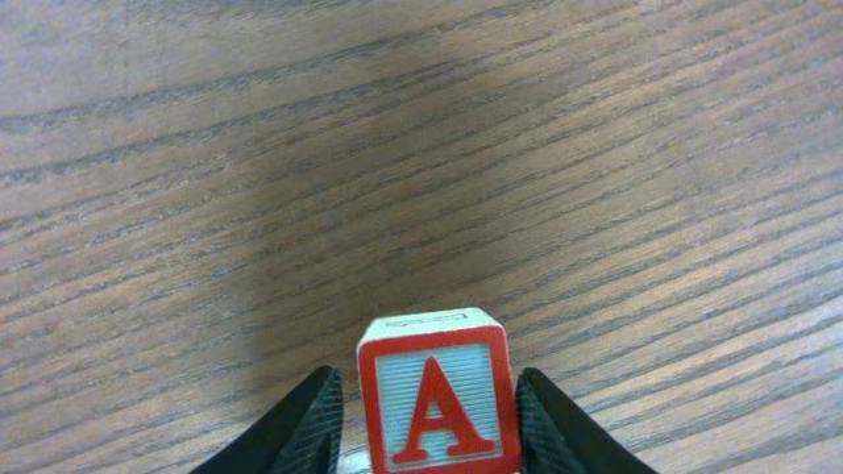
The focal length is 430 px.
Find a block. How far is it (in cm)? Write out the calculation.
Pixel: (431, 354)
Edges: (365, 404), (511, 388)
Span in pixels = √((511 - 365)² + (404 - 388)²) = 147 px
Actual span ≈ 2.9 cm
Depth = focal length × actual span / span in pixels = 430 × 2.9 / 147 = 8.5 cm
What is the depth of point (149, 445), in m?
0.111
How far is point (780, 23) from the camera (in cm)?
12.3
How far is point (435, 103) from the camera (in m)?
0.119
